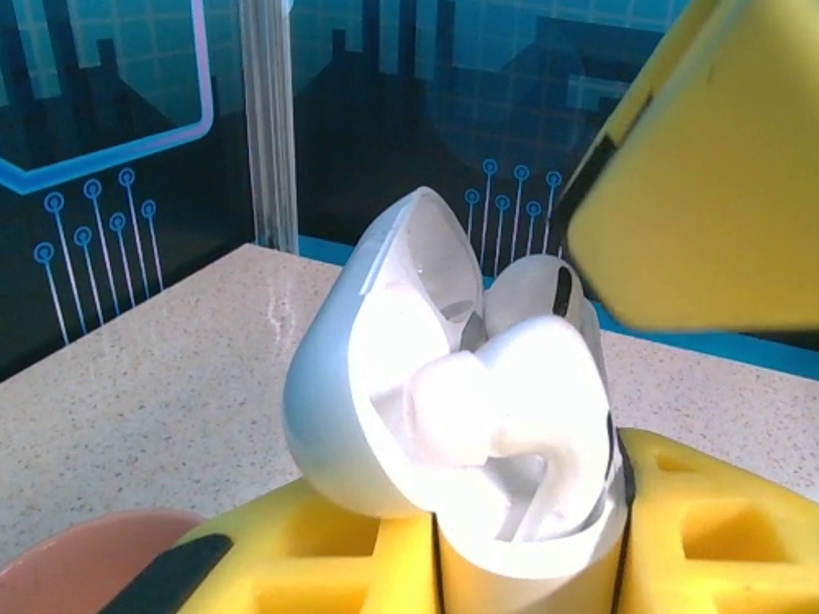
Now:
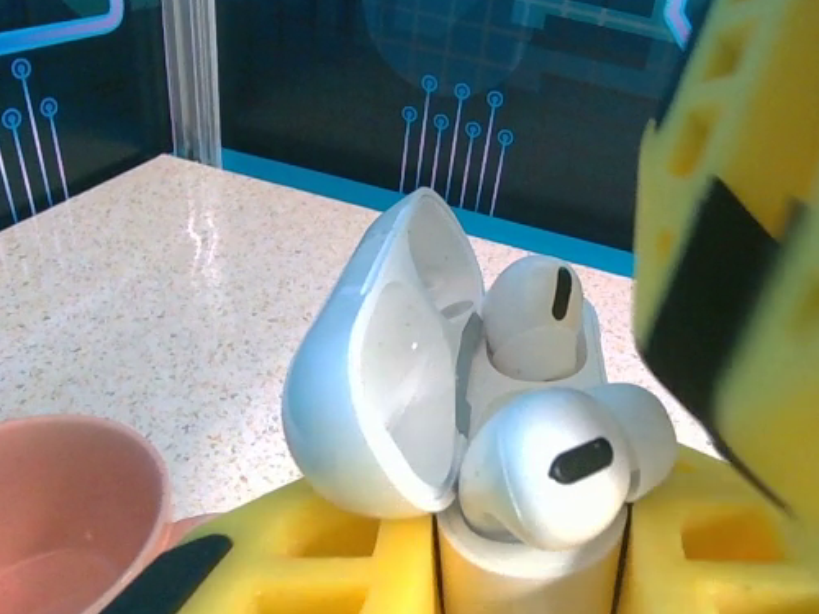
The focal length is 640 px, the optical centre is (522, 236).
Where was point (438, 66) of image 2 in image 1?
[498, 150]
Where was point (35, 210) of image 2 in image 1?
[134, 303]
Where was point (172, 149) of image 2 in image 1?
[254, 239]
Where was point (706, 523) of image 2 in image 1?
moved
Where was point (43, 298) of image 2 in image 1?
[139, 388]
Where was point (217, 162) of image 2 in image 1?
[294, 249]
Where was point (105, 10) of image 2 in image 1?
[198, 118]
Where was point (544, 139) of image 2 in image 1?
hidden
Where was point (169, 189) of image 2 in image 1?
[251, 277]
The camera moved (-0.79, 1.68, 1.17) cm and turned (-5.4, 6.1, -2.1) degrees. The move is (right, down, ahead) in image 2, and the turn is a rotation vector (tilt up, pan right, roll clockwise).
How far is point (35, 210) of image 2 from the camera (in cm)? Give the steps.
In image 1: (134, 303)
Lens distortion: small
With the camera's turn undone = (134, 303) rotated by (5.4, -6.1, 2.1) degrees = (35, 229)
Parallax in y = 229 - 210 = 19 px
Pixels from centre = 229 - 236 = -7 px
Depth = (focal length * move down - pixels from centre * move ahead) / parallax = (640 * 1.68 - (-7) * 1.17) / 19 = (1075.2 - (-8.19)) / 19 = 1083.39 / 19 = 57.0 cm
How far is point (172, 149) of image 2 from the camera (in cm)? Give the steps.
In image 1: (254, 239)
Lens distortion: small
With the camera's turn undone = (254, 239) rotated by (5.4, -6.1, 2.1) degrees = (169, 165)
Parallax in y = 165 - 149 = 16 px
Pixels from centre = 165 - 236 = -71 px
Depth = (focal length * move down - pixels from centre * move ahead) / parallax = (640 * 1.68 - (-71) * 1.17) / 16 = (1075.2 - (-83.07)) / 16 = 1158.27 / 16 = 72.4 cm
